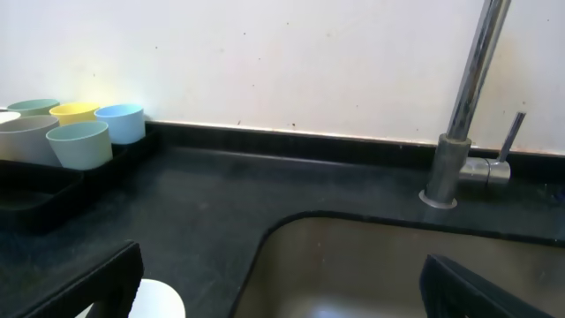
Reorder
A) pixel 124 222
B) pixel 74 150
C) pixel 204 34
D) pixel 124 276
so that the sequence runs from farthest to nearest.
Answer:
1. pixel 204 34
2. pixel 74 150
3. pixel 124 222
4. pixel 124 276

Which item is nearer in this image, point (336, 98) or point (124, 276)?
point (124, 276)

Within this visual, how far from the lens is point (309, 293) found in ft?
1.408

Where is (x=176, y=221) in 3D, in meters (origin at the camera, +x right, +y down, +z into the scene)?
(-0.133, 0.075, 0.366)

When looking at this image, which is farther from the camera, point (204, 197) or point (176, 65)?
point (176, 65)

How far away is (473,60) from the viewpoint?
31.5 centimetres

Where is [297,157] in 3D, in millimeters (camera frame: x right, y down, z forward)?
(29, -8, 508)

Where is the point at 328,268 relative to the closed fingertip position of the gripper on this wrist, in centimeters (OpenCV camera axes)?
(6.8, 12.0, 31.9)

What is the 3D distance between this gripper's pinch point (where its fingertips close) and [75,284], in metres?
0.058

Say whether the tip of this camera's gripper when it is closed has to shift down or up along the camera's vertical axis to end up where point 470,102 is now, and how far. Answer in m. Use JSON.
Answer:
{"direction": "up", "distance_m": 0.103}

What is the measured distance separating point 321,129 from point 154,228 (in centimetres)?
29.9

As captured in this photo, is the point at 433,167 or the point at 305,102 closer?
the point at 433,167

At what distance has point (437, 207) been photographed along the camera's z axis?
0.388 m

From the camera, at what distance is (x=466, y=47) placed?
399 mm

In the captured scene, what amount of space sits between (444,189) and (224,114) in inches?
14.46

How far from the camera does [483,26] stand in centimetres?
29.7

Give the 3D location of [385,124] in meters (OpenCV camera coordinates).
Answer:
(0.169, -0.060, 0.468)

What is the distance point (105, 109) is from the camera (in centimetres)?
50.4

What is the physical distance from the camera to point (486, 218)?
36.9cm

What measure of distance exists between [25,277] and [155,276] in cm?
13.1

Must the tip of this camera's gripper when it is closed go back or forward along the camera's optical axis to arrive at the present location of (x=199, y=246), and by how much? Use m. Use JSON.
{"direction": "forward", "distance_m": 0.229}

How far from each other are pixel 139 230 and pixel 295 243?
19.6 centimetres

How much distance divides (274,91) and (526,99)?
37.5 cm

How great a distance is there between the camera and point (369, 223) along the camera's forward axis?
0.373m

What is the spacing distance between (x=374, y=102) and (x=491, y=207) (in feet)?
0.718

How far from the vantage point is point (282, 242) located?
1.202 feet

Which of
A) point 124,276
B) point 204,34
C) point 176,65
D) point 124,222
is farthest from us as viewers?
point 176,65
